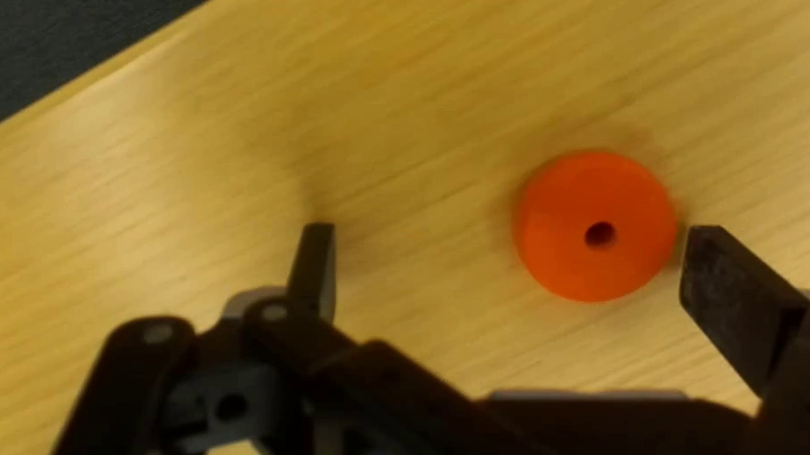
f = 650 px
- To grasp the orange block, what opening width is needed? Reply in plain English.
- My estimate is 3.7cm.
- What's the depth to the orange block? Reply in plain English.
- Approximately 15.2cm.
